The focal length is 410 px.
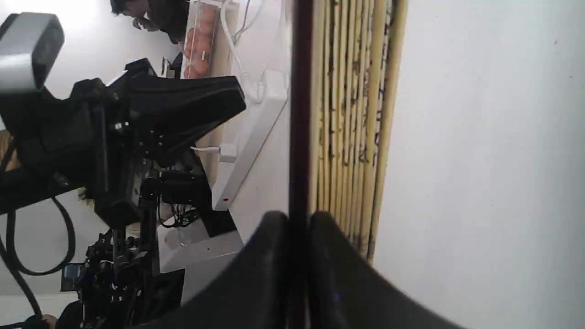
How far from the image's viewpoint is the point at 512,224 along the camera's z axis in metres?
0.237

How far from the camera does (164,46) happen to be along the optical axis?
3.736 m

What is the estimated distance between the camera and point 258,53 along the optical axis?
79.6 cm

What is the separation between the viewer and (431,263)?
0.967 feet

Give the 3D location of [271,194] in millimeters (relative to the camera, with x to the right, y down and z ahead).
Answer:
(-40, 83, 653)

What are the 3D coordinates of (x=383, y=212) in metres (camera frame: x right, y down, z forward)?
(0.075, 0.061, 0.357)

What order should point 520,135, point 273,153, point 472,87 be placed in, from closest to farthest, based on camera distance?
point 520,135 < point 472,87 < point 273,153

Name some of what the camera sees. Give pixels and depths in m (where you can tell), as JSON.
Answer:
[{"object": "rib", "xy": [301, 91]}, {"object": "white power strip", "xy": [256, 132], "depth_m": 0.681}, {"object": "folded pleats", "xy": [356, 114], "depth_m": 0.116}]

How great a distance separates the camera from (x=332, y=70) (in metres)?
0.109

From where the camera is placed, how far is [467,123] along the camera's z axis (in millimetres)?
276

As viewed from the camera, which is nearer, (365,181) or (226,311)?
(226,311)

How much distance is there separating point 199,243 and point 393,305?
1537 millimetres

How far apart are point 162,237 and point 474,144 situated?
4.840 ft

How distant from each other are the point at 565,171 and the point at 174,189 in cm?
126.0

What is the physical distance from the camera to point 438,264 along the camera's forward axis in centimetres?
28.9

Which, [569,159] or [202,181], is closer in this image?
[569,159]

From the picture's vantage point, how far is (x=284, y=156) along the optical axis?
61.4 centimetres

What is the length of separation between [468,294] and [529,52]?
0.151 meters
